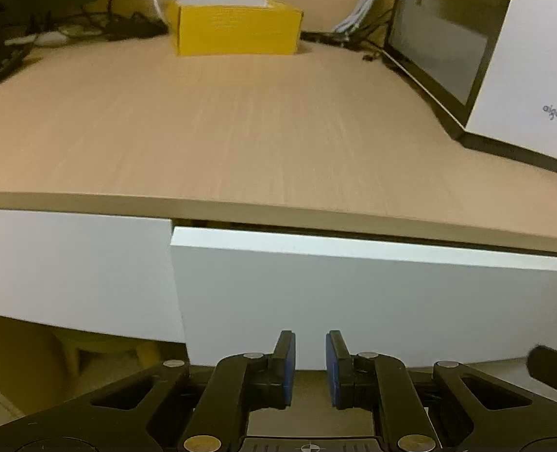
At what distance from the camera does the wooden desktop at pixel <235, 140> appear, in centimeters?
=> It's about 28 cm away.
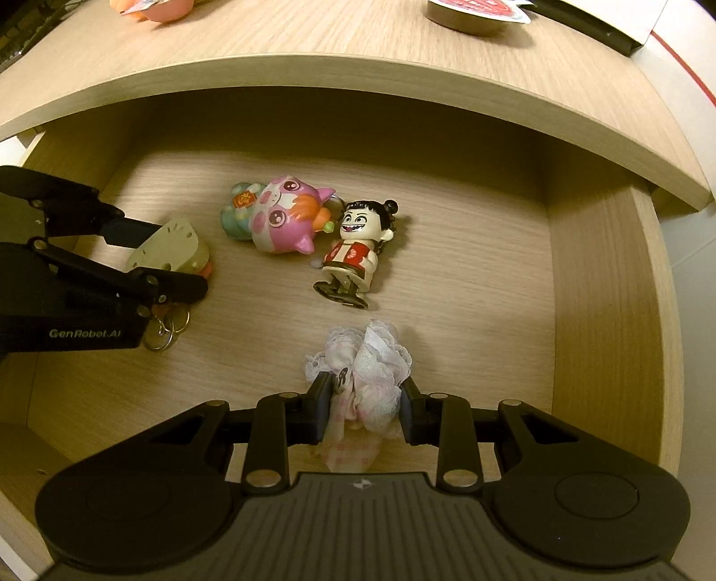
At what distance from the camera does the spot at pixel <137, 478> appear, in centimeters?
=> It's about 5 cm away.
